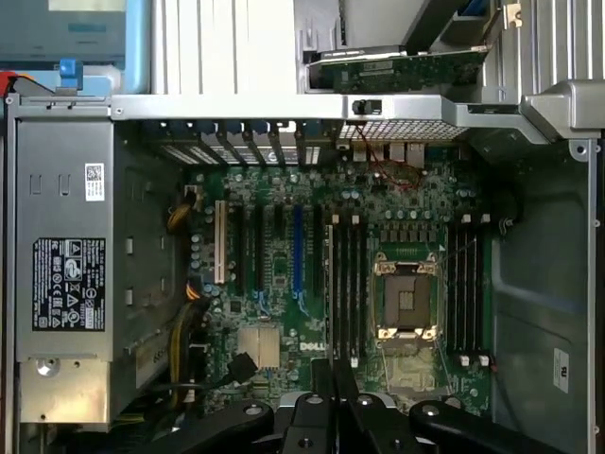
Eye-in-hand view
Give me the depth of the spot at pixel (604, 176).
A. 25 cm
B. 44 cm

A

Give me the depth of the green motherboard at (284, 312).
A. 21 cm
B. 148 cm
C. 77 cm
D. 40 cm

D

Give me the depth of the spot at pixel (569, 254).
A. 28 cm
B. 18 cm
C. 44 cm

A

